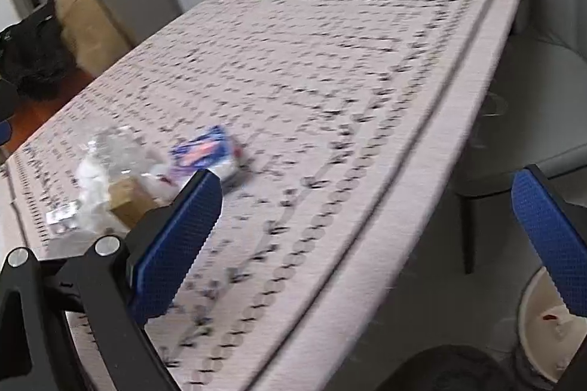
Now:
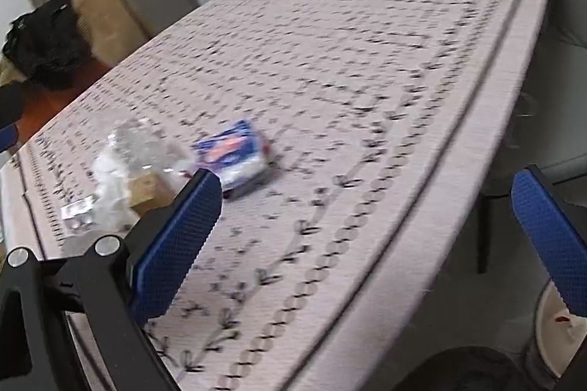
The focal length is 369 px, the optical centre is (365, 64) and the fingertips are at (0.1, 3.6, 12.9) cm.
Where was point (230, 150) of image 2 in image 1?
[204, 155]
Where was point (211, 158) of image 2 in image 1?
[185, 162]
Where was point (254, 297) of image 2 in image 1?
[226, 294]
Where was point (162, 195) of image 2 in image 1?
[140, 198]
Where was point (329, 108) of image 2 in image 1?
[300, 112]
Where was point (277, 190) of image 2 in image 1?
[248, 192]
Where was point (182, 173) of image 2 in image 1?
[158, 176]
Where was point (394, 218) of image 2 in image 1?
[358, 217]
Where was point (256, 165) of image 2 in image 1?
[227, 169]
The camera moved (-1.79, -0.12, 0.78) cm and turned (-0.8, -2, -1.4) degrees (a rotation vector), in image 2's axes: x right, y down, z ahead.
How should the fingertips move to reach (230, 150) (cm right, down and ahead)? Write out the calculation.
Same point in image 1: (204, 155)
Lens distortion: too large to triangulate
Estimated depth ≈ 28.9 cm
Right of the camera ≈ -11.3 cm
Down from the camera ≈ 7.3 cm
Offset = (right, down, depth) - fingertips = (-11.3, 7.3, 28.9) - (0.1, 3.6, 12.9) = (-11.4, 3.7, 16.0) cm
Between the fingers? no
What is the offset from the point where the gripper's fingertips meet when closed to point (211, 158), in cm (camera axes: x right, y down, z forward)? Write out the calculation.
Same point in image 1: (185, 162)
Lens distortion: too large to triangulate
Estimated depth ≈ 28.6 cm
Right of the camera ≈ -13.1 cm
Down from the camera ≈ 8.0 cm
Offset = (right, down, depth) - fingertips = (-13.1, 8.0, 28.6) - (0.1, 3.6, 12.9) = (-13.2, 4.4, 15.7) cm
Between the fingers? no
